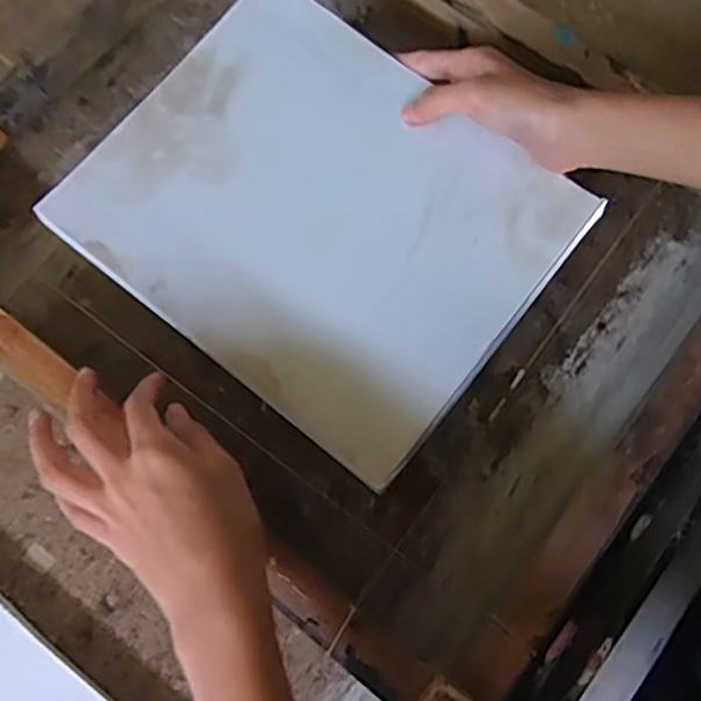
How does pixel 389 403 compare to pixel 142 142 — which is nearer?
pixel 389 403

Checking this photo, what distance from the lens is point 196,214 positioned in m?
0.449

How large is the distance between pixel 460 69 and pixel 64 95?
291mm

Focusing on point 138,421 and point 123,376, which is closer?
point 138,421

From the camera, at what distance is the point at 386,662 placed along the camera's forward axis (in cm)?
35.6

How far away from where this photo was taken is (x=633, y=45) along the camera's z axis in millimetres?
542

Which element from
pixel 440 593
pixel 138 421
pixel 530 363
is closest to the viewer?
pixel 138 421

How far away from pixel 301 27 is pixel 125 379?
0.838 ft

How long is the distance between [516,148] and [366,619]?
291 mm

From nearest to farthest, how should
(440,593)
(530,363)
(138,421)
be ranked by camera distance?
(138,421) < (440,593) < (530,363)

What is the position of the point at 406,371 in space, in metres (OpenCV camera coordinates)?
(0.033, 0.013, 0.416)

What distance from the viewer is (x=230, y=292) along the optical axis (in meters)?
0.435

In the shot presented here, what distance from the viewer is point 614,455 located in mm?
384

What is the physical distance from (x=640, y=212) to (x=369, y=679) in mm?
345

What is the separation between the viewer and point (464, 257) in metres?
0.436

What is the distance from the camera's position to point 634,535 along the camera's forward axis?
38.2 cm

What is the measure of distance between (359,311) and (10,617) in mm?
261

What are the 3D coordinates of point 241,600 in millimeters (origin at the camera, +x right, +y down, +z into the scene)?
(-47, 110, 312)

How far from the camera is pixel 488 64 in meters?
0.433

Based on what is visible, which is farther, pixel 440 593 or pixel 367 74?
pixel 367 74

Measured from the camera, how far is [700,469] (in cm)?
39.0

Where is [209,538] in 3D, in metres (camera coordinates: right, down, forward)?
(-0.063, 0.085, 0.323)

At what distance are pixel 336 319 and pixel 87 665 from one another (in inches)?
9.62
